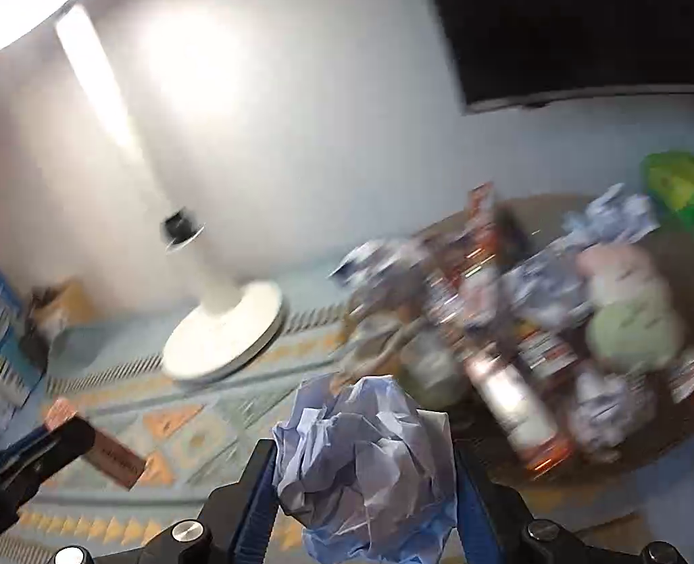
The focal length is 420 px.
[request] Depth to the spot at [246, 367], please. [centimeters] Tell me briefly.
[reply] The spot at [246, 367] is at a depth of 40.5 cm.
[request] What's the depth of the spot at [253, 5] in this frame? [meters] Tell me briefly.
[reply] In this image, the depth of the spot at [253, 5] is roughly 0.368 m.
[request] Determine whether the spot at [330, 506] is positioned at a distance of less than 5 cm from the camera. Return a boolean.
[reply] false
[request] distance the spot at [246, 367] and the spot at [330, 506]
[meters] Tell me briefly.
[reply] Going straight from the spot at [246, 367] to the spot at [330, 506] covers 0.325 m.
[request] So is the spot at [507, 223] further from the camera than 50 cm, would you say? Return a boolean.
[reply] false
